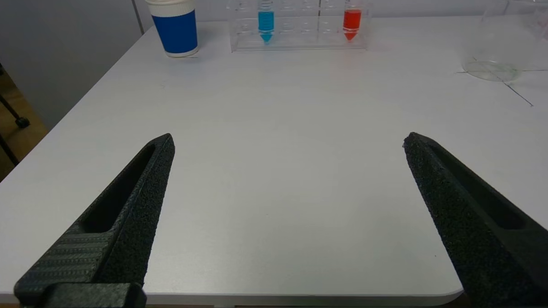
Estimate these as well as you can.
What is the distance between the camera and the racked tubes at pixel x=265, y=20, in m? 0.509 m
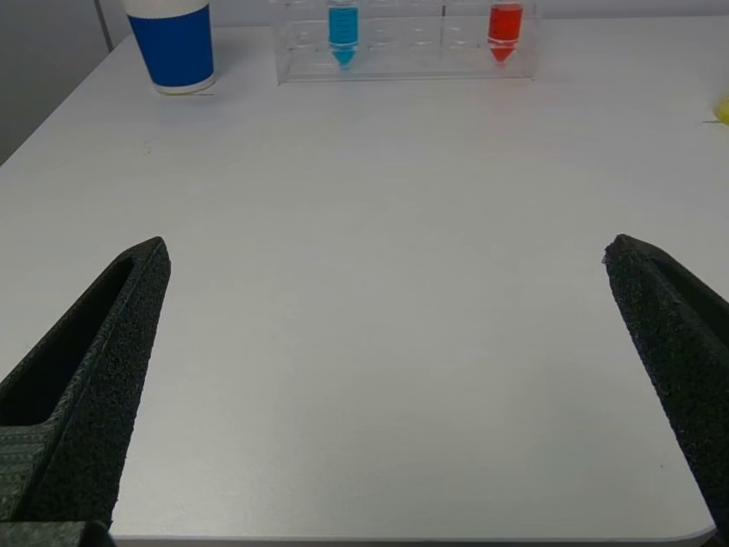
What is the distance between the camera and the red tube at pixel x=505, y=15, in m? 0.489 m
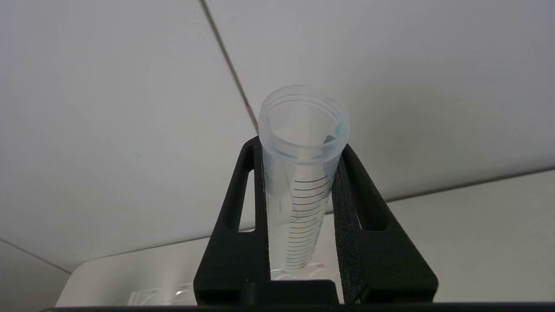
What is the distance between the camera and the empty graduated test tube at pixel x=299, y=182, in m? 0.109 m
